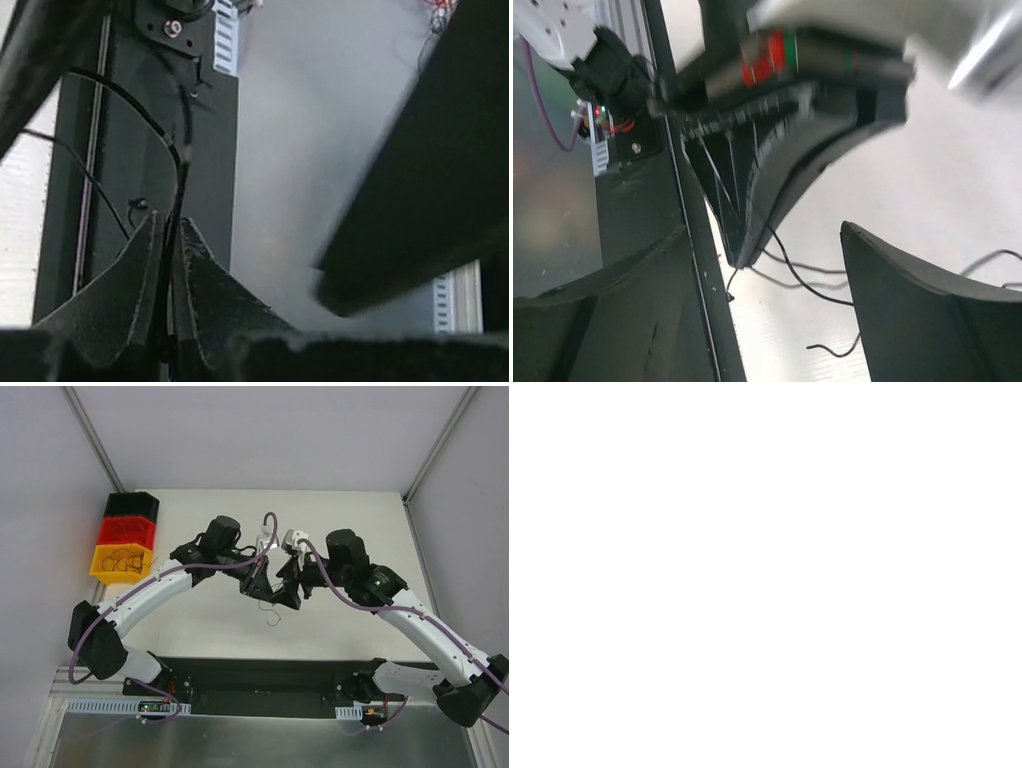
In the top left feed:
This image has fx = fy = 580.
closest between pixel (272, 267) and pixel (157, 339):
Pixel (157, 339)
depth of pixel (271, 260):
52.5 centimetres
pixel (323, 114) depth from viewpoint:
60.7 centimetres
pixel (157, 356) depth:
7.8 centimetres
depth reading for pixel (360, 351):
3.5 centimetres
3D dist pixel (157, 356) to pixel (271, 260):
45.0 centimetres
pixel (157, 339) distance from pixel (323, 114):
53.9 centimetres
